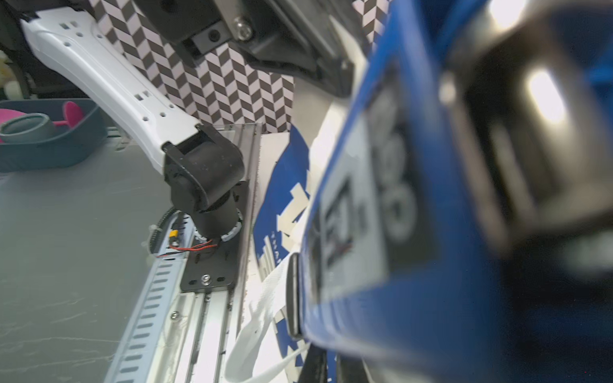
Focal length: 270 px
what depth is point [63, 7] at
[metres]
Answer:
0.299 m
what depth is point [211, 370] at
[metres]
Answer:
0.282 m
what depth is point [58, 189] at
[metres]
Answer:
0.472 m
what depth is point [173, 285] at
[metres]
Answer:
0.347 m
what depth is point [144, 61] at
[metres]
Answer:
0.534 m
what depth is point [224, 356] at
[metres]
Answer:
0.291 m
